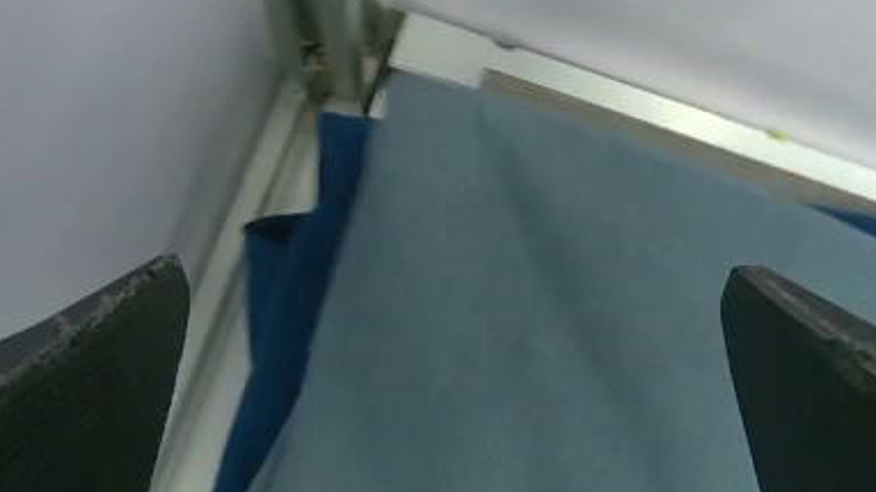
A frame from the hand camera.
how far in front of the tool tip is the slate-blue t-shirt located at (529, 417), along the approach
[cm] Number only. 1.5
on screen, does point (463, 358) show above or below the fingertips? below
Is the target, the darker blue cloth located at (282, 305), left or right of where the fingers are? left
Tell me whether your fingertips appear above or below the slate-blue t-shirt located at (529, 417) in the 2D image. above
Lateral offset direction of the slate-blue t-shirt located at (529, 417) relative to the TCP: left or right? right
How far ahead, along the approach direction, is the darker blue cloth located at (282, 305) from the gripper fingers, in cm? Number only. 4.2
